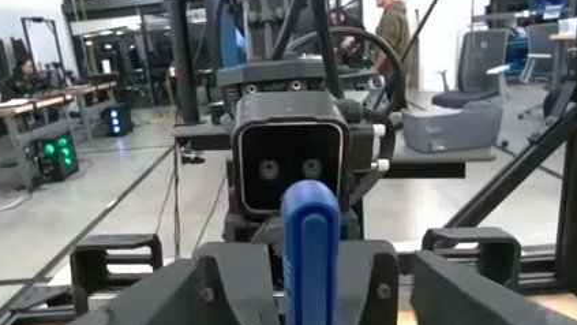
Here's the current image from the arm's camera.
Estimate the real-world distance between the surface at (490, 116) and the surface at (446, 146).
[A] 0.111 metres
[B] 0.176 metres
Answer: [A]
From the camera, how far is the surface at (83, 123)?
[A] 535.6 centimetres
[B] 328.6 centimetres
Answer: [A]
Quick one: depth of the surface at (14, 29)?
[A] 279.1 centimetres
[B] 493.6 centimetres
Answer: [B]
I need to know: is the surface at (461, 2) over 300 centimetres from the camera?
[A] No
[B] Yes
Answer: [B]
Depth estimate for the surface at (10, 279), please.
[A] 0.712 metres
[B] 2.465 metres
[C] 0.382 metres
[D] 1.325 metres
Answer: [B]
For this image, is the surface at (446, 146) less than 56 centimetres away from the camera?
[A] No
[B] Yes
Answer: [A]
